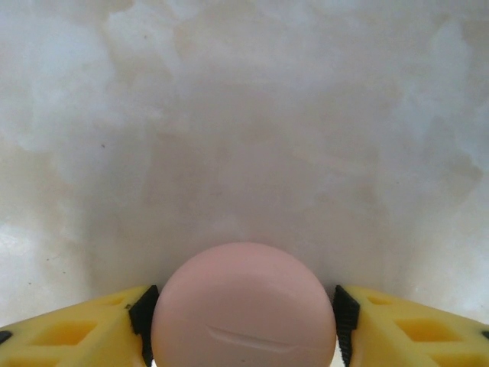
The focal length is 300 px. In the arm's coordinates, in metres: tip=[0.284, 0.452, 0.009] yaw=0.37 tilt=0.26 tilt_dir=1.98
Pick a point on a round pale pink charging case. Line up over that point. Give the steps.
Round pale pink charging case: pixel (243, 306)
Where the gripper would land: (246, 300)
Offset right in the picture: about -0.001 m
Offset up in the picture: about 0.009 m
Picture right, in the arm's axes = (cos(yaw), sin(yaw)) = (cos(0.37), sin(0.37)) = (0.932, 0.362)
Picture up, in the arm's axes = (-sin(yaw), cos(yaw)) = (-0.362, 0.932)
Move = offset right * picture right + offset up * picture up = -0.001 * (0.932, 0.362) + 0.009 * (-0.362, 0.932) = (-0.004, 0.008) m
New position = tip + move = (0.284, 0.452) + (-0.004, 0.008) = (0.280, 0.460) m
Distance to move = sqrt((-0.004)^2 + 0.008^2) = 0.009 m
Lined up already (within 0.02 m)? 0.009 < 0.02, so yes
